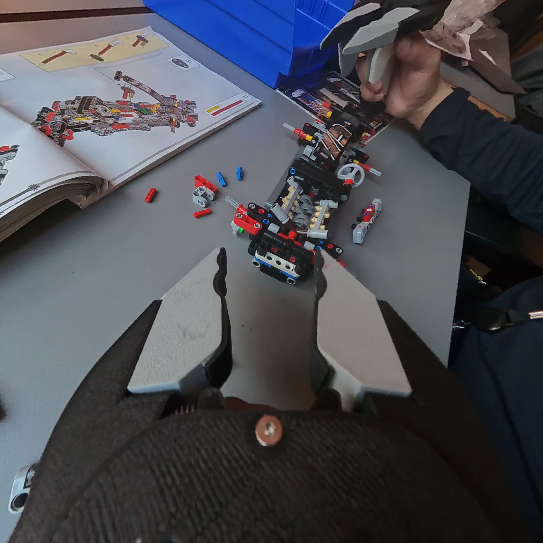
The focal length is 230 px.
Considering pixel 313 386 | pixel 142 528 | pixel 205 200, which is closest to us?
pixel 142 528

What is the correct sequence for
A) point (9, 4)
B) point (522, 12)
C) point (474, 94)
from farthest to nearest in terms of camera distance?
point (522, 12) → point (474, 94) → point (9, 4)

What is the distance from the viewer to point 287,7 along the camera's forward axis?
0.27 meters

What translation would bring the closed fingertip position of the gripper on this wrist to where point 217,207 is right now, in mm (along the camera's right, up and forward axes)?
(-50, 45, 60)

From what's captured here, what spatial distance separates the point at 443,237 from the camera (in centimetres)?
28.2

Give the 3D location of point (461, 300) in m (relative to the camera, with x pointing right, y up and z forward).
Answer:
(0.278, -0.042, 0.334)

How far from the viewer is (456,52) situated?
0.42 m

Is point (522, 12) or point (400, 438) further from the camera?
point (522, 12)

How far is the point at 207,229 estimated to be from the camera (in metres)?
0.20

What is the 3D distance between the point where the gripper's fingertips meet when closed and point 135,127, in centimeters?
19.9

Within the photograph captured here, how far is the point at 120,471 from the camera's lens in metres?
0.04

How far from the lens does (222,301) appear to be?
94 mm

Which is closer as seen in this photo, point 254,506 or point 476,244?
point 254,506

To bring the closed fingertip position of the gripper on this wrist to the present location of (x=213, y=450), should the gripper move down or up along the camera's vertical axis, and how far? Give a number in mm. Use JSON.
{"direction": "down", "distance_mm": 52}

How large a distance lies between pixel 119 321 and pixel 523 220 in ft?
1.80

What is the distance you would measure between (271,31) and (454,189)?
1.119ft

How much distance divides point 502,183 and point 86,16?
63.7 cm

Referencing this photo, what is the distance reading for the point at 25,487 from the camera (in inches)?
3.93

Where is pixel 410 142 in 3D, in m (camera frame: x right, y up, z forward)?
(0.237, 0.220, 0.388)

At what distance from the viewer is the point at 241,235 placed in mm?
203

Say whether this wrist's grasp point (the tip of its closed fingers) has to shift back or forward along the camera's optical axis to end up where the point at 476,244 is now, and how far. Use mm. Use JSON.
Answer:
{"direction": "forward", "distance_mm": 218}

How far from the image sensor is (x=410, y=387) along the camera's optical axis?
6.2 cm

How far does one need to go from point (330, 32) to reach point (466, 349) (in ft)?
1.28

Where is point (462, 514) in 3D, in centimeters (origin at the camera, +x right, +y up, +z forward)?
(3.3, -4.2, 3.9)

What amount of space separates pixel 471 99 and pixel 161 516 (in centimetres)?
58.3

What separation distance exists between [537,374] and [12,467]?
36.7 centimetres

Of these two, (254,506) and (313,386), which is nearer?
(254,506)
